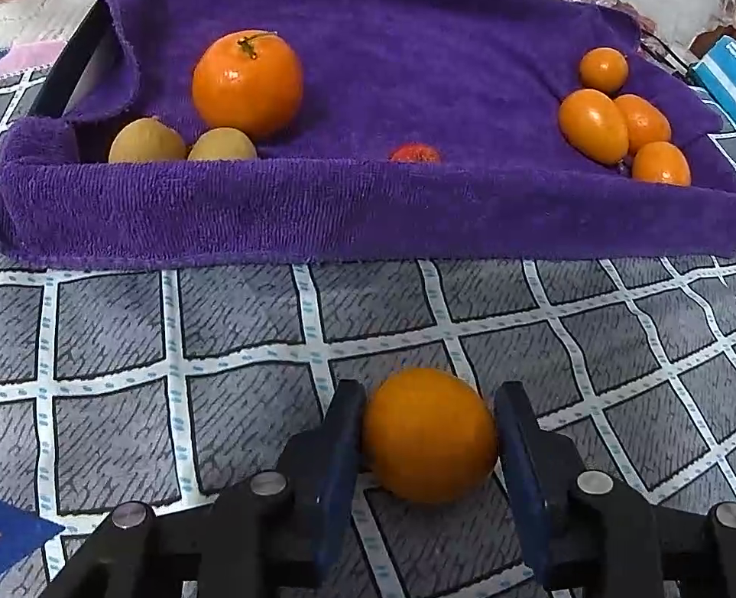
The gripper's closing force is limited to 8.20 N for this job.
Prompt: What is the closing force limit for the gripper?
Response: 8.20 N

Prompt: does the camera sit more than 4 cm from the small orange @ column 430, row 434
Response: Yes.

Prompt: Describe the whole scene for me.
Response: A black two-fingered gripper holds a round orange object above a grey cloth with a pale grid pattern. Behind it, a purple towel with a raised front edge has several pieces of fruit on it, including a large orange one with a stem and a group of small orange ones on the right. Two yellowish-brown round fruits and a small red item are also partly visible behind the towel's edge.

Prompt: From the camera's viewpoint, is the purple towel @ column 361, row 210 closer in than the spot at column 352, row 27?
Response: Yes.

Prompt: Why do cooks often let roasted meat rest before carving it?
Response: Resting helps the meat keep more of its juices when it is cut.

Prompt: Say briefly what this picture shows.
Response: A gripper is holding a round orange item in front of an assortment of fruit on a cloth.

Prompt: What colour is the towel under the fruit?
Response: The towel is purple.

